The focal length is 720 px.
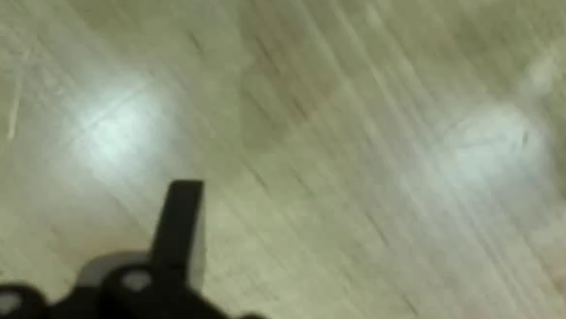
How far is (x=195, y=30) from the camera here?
0.164m

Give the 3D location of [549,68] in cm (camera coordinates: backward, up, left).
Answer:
(-15.8, 2.0, -5.9)

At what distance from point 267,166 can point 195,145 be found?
18 millimetres

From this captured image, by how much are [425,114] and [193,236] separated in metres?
0.066

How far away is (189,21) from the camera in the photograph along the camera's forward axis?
0.536 feet

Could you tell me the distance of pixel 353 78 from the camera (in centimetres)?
16.5

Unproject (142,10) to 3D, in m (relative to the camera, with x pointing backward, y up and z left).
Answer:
(-0.163, 0.034, 0.032)

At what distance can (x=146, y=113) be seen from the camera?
6.89 inches

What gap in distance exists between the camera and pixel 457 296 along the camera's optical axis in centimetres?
18.9

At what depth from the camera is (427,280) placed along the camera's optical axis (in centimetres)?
18.7

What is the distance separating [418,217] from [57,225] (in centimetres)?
9.6

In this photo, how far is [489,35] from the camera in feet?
0.514

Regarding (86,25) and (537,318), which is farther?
(537,318)

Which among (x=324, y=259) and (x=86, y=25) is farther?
(x=324, y=259)

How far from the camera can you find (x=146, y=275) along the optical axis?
0.374ft

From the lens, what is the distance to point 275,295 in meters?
0.196

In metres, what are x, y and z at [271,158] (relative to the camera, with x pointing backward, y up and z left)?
(-0.177, 0.000, 0.003)

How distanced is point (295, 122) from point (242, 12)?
0.096ft

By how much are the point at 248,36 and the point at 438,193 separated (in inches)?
2.35

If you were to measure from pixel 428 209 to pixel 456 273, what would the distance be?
0.020 meters
